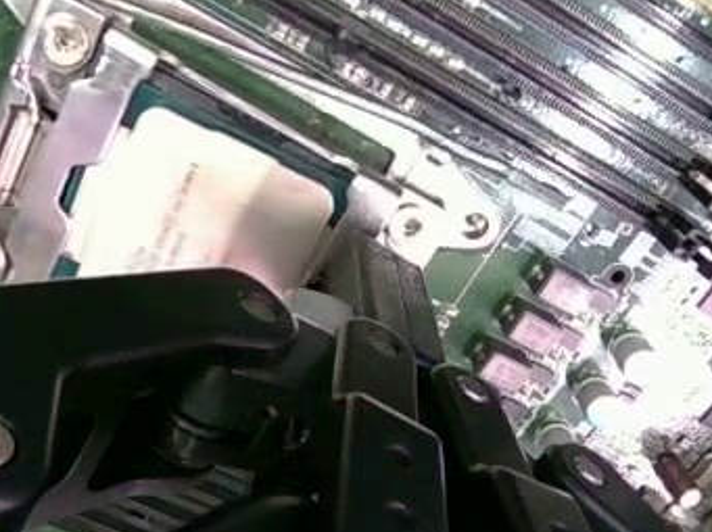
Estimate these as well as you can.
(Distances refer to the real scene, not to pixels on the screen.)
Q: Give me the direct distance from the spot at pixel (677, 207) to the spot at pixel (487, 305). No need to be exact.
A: approx. 0.04 meters
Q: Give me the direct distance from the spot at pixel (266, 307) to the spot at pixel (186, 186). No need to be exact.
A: approx. 0.04 meters
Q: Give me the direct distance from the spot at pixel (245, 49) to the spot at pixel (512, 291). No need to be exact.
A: approx. 0.07 meters
